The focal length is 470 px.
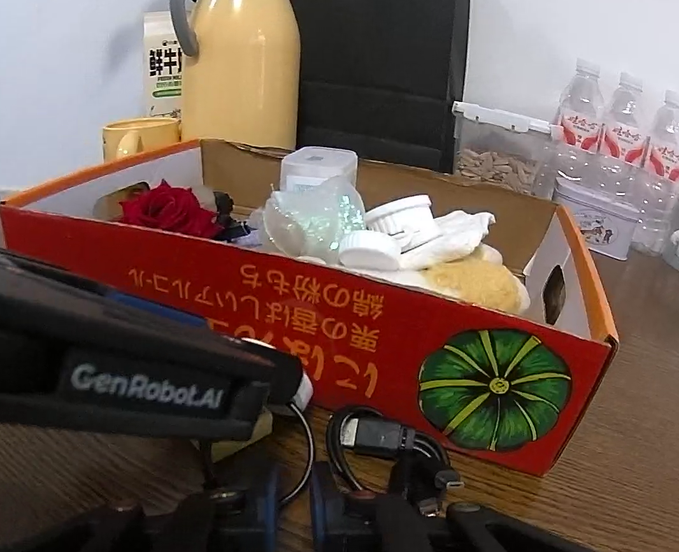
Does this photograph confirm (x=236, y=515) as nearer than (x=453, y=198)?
Yes

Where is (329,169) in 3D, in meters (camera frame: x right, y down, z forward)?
(-0.005, -0.066, 0.291)

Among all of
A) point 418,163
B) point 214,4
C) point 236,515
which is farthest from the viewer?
point 418,163

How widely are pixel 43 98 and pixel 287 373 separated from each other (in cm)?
118.6

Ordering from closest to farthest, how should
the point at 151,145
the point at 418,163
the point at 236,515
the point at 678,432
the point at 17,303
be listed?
the point at 17,303
the point at 236,515
the point at 678,432
the point at 151,145
the point at 418,163

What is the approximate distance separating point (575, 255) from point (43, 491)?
29.1 centimetres

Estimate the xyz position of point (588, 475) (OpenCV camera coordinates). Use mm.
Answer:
(120, 87, 186)

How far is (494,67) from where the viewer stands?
604mm

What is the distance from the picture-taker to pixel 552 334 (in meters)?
0.156

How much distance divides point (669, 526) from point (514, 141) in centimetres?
43.9

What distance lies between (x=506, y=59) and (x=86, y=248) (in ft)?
1.968

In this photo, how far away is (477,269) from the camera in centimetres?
22.3

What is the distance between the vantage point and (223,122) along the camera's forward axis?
51.1 cm

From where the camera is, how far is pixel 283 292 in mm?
188

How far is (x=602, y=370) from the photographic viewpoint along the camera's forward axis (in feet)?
0.511

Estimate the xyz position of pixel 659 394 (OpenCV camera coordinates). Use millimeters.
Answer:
(214, 66, 255)

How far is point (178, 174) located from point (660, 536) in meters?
0.440

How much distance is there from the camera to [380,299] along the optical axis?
174 millimetres

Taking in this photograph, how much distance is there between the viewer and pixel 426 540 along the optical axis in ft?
0.234

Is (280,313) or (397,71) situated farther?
(397,71)

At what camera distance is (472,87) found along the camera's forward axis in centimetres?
62.9

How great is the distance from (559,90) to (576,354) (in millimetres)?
561

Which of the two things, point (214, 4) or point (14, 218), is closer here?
point (14, 218)
